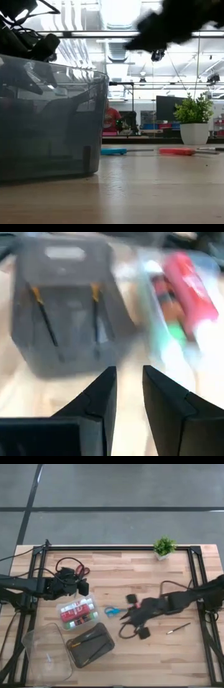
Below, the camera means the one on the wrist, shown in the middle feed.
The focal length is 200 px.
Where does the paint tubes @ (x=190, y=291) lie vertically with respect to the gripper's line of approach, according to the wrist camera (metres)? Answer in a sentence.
In the wrist camera image, the vertical offset of the paint tubes @ (x=190, y=291) from the gripper's pointing line is 0.027 meters up.

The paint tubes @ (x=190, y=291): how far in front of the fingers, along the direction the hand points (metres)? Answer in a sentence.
For the fingertips to be even with the paint tubes @ (x=190, y=291), the arm must advance 0.185 meters.

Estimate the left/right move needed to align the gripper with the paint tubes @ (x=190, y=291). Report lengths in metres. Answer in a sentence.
Compared with the fingertips, the paint tubes @ (x=190, y=291) sits off to the side by 0.090 meters to the right.

